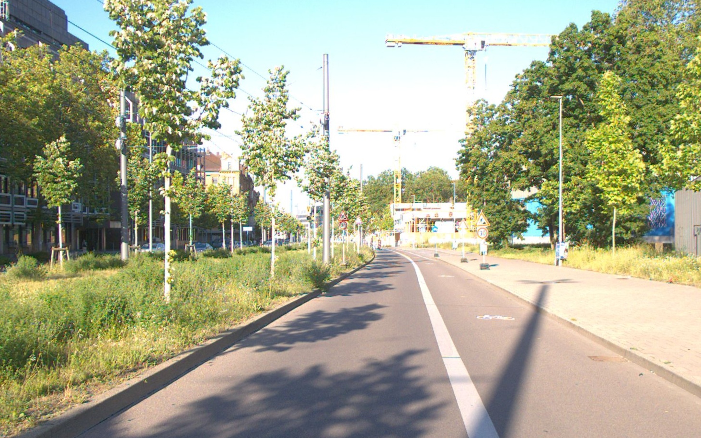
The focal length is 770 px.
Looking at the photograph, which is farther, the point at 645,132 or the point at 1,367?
the point at 645,132

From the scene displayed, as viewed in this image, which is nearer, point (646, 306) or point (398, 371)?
point (398, 371)

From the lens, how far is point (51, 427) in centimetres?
566

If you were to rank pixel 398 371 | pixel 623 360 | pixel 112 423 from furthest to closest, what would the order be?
pixel 623 360 > pixel 398 371 > pixel 112 423

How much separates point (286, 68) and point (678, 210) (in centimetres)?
3529

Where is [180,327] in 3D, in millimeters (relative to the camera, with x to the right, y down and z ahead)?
(-2355, 1425, 10730)

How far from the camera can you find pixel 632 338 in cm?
1174

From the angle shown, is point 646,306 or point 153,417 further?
point 646,306

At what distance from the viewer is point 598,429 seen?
6.47 metres

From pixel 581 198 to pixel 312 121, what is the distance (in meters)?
22.7

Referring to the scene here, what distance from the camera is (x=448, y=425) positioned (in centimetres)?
652

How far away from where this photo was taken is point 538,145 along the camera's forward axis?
55951mm

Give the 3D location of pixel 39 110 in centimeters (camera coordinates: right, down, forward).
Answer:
(-2109, -696, 5321)

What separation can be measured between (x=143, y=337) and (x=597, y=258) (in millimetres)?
30828

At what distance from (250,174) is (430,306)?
728cm

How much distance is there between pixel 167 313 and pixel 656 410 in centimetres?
685

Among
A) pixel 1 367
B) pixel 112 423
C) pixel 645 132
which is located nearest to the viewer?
pixel 112 423

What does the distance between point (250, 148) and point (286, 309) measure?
7.89m

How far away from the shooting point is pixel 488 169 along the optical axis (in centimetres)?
6952

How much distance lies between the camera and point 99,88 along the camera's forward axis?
226 feet

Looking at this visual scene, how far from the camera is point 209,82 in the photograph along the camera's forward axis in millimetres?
13192

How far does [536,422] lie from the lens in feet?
22.1

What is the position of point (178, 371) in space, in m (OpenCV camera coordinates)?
(-1.90, 1.60, 8.56)
